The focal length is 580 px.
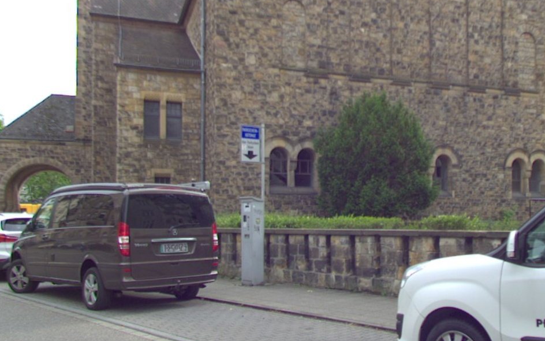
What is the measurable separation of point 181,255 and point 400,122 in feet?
37.9

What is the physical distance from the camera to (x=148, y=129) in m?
22.3

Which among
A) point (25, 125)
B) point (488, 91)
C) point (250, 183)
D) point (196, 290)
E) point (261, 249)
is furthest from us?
point (25, 125)

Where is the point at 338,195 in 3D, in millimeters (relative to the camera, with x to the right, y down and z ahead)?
(2214, 807, 19216)

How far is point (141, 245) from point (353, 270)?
3.77 meters

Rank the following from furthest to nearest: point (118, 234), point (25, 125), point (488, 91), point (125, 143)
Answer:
point (25, 125) → point (488, 91) → point (125, 143) → point (118, 234)

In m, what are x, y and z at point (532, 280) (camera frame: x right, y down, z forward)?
(1.79, 0.73, 3.80)

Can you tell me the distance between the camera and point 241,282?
12398 mm

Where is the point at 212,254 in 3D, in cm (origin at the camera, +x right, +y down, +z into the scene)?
(-100, 136, 975)

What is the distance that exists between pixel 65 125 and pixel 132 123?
24.6m

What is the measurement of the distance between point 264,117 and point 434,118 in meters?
6.97

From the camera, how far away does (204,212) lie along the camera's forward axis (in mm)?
9672

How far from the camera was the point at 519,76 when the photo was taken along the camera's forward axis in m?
24.0

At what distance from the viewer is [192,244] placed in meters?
9.39

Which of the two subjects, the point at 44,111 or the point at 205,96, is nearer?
the point at 205,96

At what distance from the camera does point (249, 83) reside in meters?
20.7

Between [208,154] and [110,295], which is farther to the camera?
[208,154]

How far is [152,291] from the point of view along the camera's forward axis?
9.00 meters

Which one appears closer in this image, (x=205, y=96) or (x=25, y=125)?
(x=205, y=96)

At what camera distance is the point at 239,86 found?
20.6 metres

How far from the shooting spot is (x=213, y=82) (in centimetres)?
2044

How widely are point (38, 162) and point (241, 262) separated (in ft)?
110

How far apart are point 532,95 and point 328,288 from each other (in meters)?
17.6
